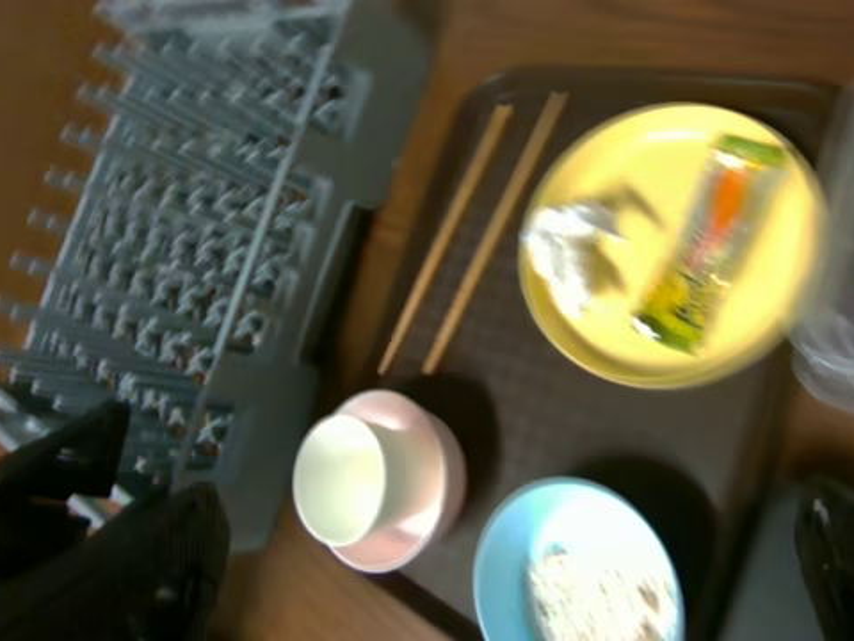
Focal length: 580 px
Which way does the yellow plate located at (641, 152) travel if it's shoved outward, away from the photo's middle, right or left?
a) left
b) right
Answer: b) right
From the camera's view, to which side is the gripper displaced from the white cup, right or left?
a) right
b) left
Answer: a) right
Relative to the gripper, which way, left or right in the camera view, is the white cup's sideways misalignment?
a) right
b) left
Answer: b) left
